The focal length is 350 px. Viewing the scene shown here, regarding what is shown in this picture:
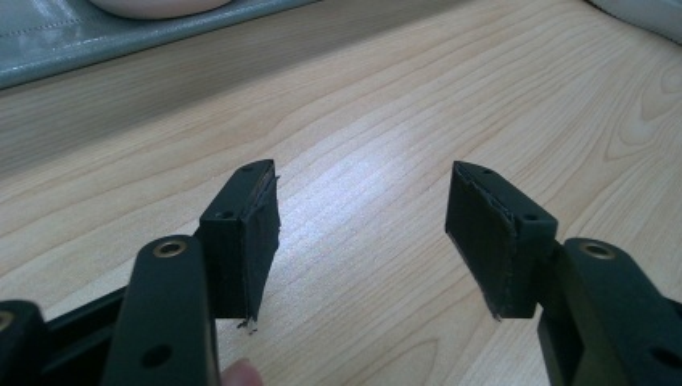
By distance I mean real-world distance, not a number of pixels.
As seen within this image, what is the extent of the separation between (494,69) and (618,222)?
12.6 cm

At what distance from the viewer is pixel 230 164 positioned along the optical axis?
0.530 feet

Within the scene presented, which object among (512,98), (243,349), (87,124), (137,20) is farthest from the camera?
(512,98)

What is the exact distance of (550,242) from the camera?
7.5cm

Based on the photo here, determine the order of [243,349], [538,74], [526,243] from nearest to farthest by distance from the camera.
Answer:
[526,243] < [243,349] < [538,74]

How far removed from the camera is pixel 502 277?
0.081 m

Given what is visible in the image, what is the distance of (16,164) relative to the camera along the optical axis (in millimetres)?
139

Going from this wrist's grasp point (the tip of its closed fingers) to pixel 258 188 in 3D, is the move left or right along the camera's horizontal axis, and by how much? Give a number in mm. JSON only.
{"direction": "left", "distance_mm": 26}

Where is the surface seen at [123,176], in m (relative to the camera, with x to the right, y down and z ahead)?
(-0.092, -0.007, 0.147)

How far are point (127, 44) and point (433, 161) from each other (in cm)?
16.9

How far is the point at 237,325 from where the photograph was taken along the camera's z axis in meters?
0.130

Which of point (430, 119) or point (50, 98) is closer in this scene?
point (50, 98)

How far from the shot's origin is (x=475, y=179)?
0.309ft

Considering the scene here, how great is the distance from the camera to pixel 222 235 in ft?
0.252

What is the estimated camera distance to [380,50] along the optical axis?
8.91 inches

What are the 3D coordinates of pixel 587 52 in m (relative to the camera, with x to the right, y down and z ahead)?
(0.208, -0.119, 0.292)

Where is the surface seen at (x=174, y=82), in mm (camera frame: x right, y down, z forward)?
(-84, -56, 176)

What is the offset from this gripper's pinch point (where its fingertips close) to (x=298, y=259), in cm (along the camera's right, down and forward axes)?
(-2.3, 3.3, 4.0)

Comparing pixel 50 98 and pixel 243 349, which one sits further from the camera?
pixel 50 98

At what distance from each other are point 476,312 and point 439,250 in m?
0.032

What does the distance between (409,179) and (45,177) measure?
160mm

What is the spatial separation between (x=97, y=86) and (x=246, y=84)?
0.227 ft

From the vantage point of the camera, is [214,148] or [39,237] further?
[214,148]

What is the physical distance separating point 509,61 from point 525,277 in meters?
0.227

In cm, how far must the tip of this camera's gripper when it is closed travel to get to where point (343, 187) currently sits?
6.2

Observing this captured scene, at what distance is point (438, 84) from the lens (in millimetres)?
224

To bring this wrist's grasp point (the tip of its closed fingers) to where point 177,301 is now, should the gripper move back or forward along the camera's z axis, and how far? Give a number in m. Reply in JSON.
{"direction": "back", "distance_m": 0.048}
